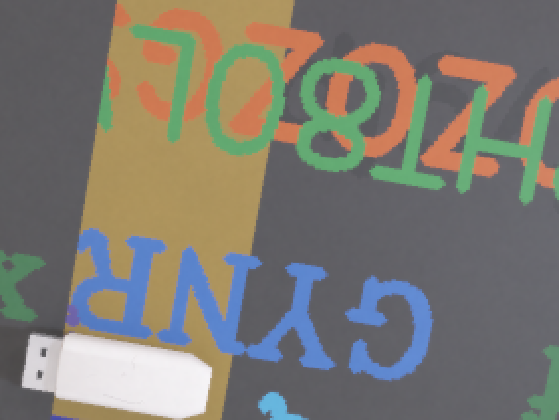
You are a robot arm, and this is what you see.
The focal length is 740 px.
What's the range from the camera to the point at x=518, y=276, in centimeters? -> 20 centimeters.
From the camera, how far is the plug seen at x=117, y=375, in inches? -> 7 inches.
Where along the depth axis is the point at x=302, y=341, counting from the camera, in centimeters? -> 20 centimeters.
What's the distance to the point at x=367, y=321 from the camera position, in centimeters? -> 20 centimeters.
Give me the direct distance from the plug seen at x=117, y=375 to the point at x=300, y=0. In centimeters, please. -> 11 centimeters.
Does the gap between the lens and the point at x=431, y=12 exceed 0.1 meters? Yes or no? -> Yes.
